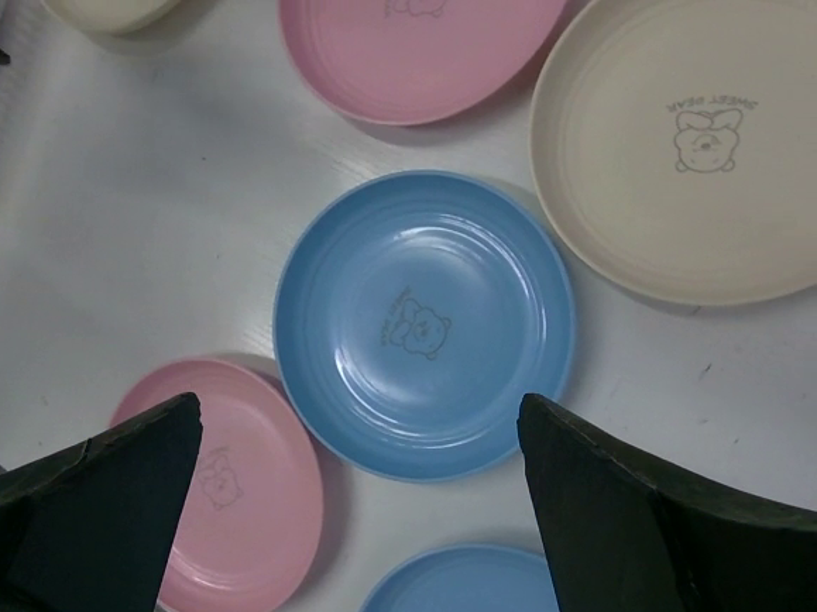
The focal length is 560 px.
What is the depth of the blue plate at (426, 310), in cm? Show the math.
Physical size ≈ 19.8 cm
Edges: (329, 447), (517, 203)
Size in the image = √((517 − 329)² + (447 − 203)²) = 308 px
Depth = focal length × physical size ÷ size in the image = 560 × 19.8 ÷ 308 = 36.0 cm
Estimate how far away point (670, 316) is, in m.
0.32
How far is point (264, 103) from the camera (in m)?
0.41
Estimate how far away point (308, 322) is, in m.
0.40
